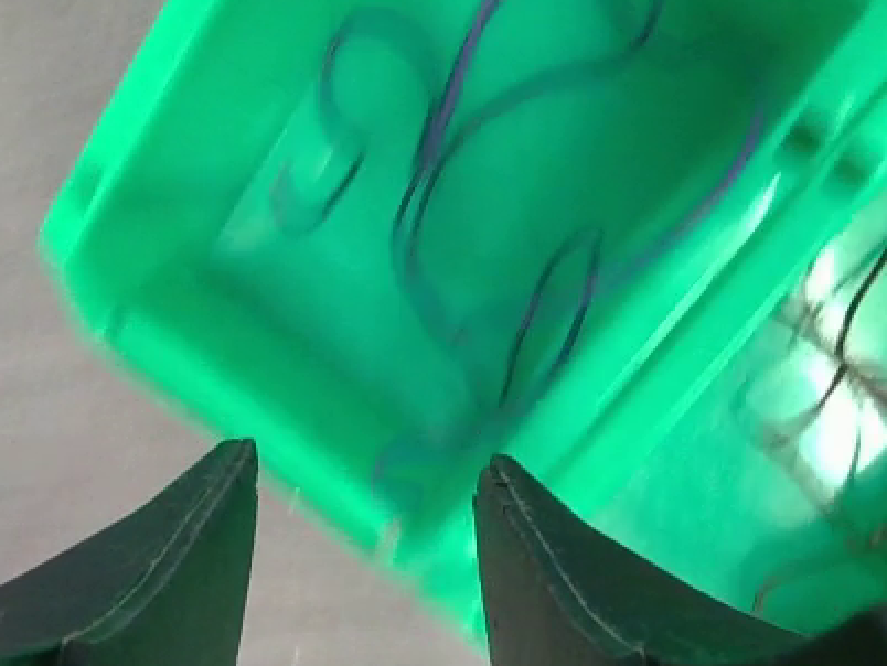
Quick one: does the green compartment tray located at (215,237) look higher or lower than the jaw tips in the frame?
higher

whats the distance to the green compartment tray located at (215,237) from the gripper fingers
0.129 m

